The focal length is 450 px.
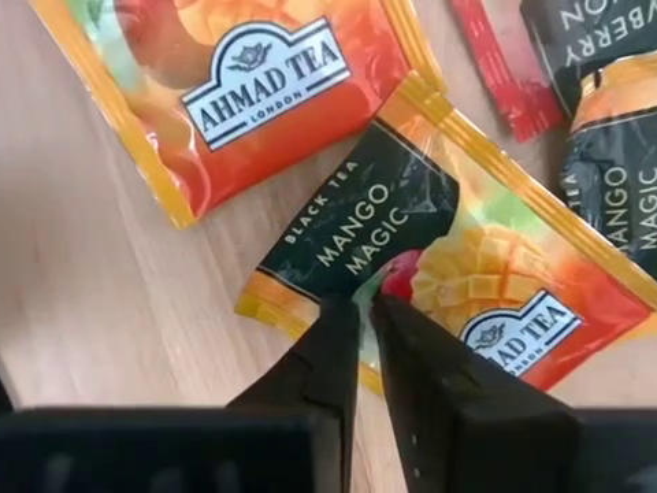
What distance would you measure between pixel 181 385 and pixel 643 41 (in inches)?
4.99

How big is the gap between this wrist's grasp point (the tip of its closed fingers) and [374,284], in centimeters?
1.4

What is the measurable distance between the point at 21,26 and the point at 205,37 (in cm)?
3.7

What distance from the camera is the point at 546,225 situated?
94mm

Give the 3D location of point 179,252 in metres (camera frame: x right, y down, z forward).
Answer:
(-0.034, 0.001, 0.102)

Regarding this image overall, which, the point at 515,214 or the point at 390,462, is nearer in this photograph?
the point at 515,214

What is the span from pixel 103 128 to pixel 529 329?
4.05 inches

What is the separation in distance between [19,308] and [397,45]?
0.345 ft

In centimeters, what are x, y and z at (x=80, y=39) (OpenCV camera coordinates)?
(-4.8, -4.0, 8.5)

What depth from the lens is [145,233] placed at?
0.100m

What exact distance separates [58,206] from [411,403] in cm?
8.6

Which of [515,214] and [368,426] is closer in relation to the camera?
[515,214]

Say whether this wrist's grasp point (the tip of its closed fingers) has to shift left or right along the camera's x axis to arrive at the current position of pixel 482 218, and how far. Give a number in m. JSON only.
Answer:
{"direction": "right", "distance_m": 0.022}

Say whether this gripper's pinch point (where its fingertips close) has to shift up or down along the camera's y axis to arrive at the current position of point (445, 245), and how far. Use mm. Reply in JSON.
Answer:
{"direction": "up", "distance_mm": 18}

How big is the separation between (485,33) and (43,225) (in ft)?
0.334

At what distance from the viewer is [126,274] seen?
0.339ft

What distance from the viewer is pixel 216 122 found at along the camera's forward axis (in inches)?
3.51

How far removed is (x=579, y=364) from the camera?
10.4 cm

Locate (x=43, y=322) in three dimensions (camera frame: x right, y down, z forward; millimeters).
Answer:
(-70, 19, 108)

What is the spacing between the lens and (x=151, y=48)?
8.5 cm

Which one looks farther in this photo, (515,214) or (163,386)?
(163,386)

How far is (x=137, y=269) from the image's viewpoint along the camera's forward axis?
0.337ft

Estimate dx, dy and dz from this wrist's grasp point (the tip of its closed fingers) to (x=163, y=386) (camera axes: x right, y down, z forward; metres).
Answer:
(-0.053, 0.018, 0.005)

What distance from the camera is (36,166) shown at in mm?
95

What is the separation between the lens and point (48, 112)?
91mm
